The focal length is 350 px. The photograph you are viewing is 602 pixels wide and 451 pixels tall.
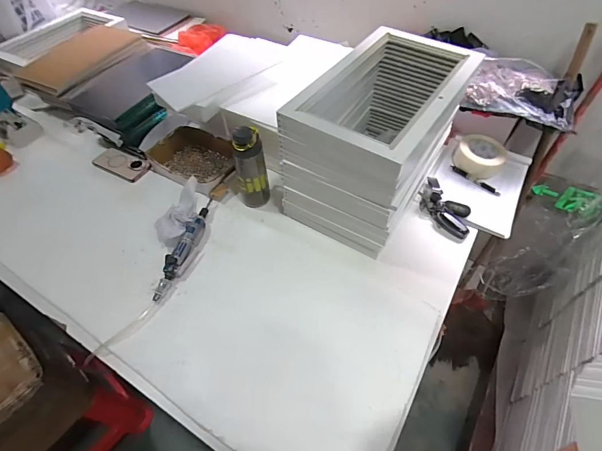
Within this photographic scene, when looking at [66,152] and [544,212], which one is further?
[544,212]

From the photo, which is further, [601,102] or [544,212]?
[544,212]

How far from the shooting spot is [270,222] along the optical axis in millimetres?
901

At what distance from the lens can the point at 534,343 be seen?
1.295 m

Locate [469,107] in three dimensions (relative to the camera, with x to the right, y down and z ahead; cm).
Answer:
(46.3, -32.6, 97.2)

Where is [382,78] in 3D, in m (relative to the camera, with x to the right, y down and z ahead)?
(0.217, -0.392, 0.942)

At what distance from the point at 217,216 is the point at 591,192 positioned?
120.2 centimetres

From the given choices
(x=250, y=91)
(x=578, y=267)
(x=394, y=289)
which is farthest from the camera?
(x=578, y=267)

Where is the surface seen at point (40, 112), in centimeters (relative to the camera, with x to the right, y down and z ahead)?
(-92.8, -40.3, 125.6)

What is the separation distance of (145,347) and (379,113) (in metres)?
0.846

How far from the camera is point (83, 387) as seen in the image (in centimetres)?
103.5

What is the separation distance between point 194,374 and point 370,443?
0.336 m

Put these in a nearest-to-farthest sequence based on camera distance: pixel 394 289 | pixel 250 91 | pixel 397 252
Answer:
pixel 394 289 < pixel 397 252 < pixel 250 91

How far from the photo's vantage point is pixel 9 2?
1.331m

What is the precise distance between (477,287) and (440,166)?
2.178ft

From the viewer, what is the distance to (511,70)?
3.319 feet

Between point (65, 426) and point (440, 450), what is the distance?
127.8cm

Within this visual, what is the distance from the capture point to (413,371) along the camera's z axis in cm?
65.2

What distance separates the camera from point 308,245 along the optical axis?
2.841 feet

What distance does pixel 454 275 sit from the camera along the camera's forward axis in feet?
2.667

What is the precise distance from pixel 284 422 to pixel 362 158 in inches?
19.41

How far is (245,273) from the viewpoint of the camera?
812 mm

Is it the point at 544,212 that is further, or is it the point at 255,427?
the point at 544,212
